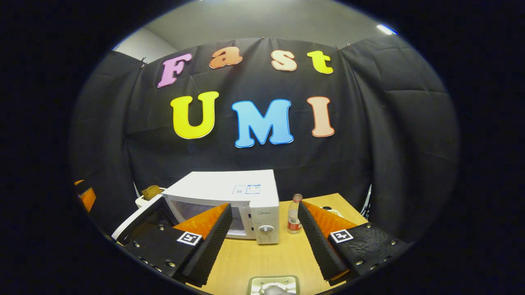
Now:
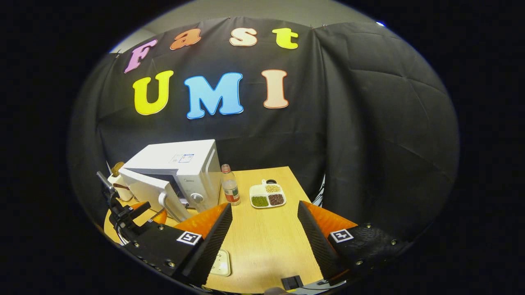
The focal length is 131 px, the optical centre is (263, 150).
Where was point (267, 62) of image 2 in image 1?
[310, 88]
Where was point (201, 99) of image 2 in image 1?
[251, 126]
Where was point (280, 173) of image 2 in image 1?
[333, 200]
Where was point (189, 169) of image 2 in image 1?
[263, 201]
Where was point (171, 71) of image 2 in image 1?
[215, 92]
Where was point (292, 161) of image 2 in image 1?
[339, 187]
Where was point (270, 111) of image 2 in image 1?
[318, 139]
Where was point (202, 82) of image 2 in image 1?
[252, 108]
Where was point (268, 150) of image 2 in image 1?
[318, 178]
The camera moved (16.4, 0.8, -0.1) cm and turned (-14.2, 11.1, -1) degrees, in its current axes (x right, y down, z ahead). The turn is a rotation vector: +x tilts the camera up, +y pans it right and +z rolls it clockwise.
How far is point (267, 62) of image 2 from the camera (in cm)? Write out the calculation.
Match in image 1: (310, 88)
Lens distortion: too large to triangulate
Depth ~ 65.7 cm
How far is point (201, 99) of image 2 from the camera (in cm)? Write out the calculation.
Match in image 1: (251, 126)
Lens distortion: too large to triangulate
Depth ~ 66.2 cm
